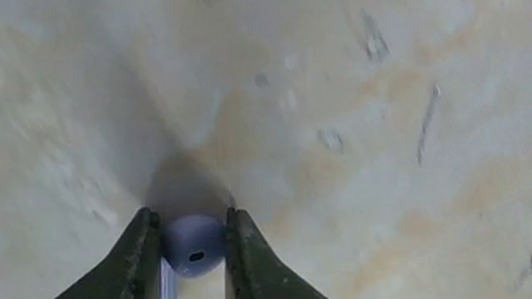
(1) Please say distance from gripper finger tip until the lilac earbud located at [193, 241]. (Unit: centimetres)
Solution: 0.7
